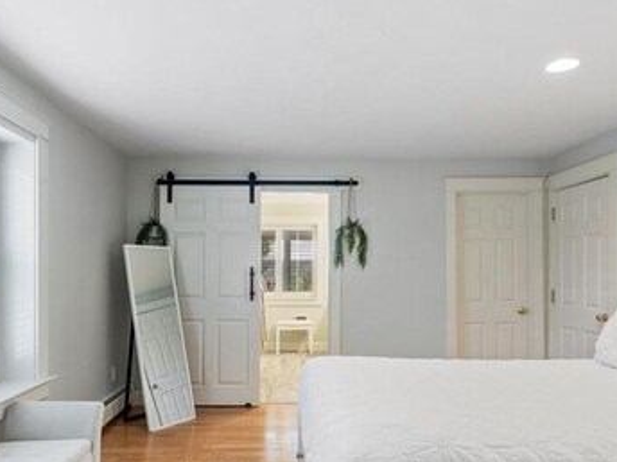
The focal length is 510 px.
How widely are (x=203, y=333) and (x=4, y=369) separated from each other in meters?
2.00

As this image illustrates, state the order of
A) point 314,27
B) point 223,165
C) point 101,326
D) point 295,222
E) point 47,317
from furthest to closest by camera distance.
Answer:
point 295,222 → point 223,165 → point 101,326 → point 47,317 → point 314,27

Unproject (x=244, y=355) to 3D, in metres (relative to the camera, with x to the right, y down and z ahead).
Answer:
(-0.60, 1.16, 4.64)

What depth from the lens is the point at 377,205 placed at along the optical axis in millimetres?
4848

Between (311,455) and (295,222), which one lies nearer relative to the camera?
(311,455)

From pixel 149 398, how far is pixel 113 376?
1.65 feet

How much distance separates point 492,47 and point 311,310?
558 centimetres

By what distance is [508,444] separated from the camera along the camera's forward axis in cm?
150

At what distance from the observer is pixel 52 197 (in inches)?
127

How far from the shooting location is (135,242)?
4729 millimetres

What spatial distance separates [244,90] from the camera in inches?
121

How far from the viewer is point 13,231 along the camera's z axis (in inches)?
115

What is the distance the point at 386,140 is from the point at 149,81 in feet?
6.54

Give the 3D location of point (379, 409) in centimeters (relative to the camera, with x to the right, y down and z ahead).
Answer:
(26, 67, 187)

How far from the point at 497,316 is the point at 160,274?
312cm

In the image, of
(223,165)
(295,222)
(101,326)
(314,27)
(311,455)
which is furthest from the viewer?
(295,222)

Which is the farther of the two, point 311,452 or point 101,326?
point 101,326

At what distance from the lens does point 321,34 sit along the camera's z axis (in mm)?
2386

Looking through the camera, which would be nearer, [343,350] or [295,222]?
[343,350]

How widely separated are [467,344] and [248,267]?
218 cm

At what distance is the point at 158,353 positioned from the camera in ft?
13.7

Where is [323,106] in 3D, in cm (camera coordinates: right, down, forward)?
(9, -78, 338)

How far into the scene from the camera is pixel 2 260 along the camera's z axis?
2.88 metres
